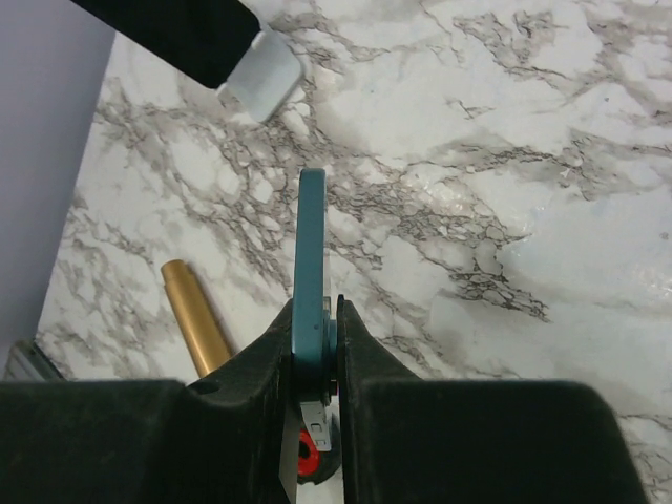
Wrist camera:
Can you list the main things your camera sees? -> Black gripper, teal strip-like object, gold cylinder, black-and-silver object, marbled surface
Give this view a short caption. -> Gripper at work over a marbled surface
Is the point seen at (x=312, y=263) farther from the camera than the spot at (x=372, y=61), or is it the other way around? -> spot at (x=372, y=61)
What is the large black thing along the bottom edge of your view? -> Your gripper
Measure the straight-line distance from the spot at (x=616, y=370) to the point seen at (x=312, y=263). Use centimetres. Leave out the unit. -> 23.9
